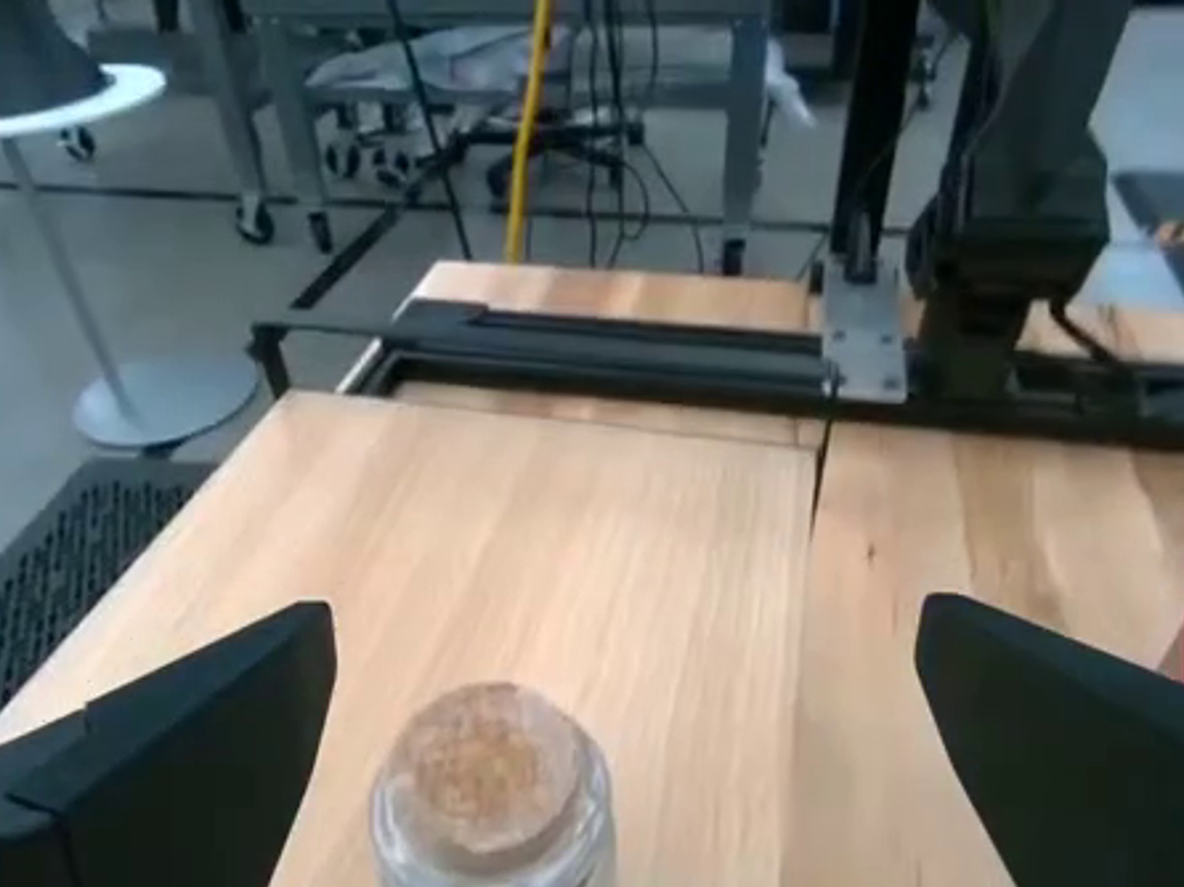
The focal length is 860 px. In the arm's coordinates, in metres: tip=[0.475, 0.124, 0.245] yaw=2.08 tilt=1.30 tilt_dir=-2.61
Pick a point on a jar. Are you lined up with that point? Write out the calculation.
Jar: at (489, 813)
Where the gripper would land if lowered straight down: below the image
Offset right in the image ≈ -0.023 m
Offset up in the image ≈ -0.003 m
Image right, in the arm's axes = (cos(yaw), sin(yaw)) = (cos(2.08), sin(2.08)) = (-0.487, 0.873)
Image up, in the arm's axes = (-sin(yaw), cos(yaw)) = (-0.873, -0.487)
Move = offset right × image right + offset up × image up = -0.023 × (-0.487, 0.873) + (-0.003) × (-0.873, -0.487) = (0.014, -0.019) m
Target = tip + move = (0.475, 0.124) + (0.014, -0.019) = (0.489, 0.105) m
Distance to move = √(0.014² + (-0.019)²) = 0.024 m
Lined up (within 0.02 m)? 0.024 ≥ 0.02, so no
